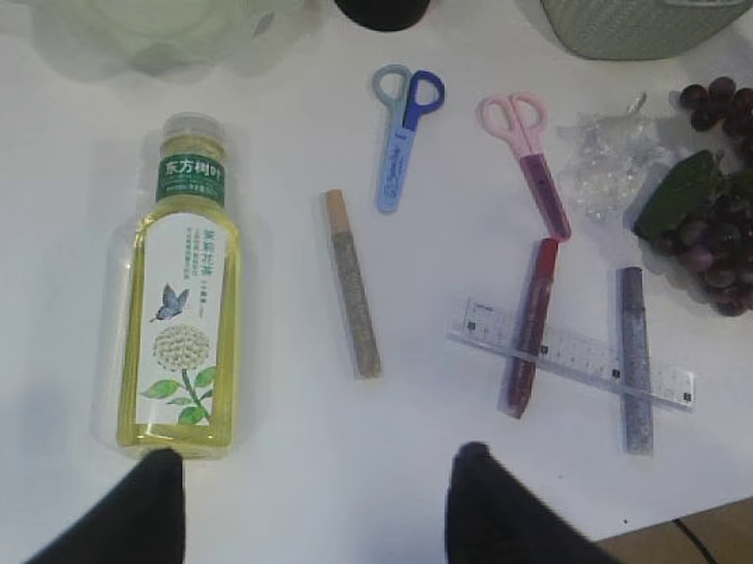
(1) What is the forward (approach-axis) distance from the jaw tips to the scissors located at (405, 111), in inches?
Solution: 16.4
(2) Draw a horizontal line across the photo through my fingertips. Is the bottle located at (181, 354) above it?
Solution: yes
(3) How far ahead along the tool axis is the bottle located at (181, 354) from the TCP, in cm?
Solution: 22.0
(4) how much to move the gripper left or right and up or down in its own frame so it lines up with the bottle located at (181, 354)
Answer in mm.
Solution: 67 left, 73 down
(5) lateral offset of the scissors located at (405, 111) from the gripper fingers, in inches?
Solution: 2.7 right
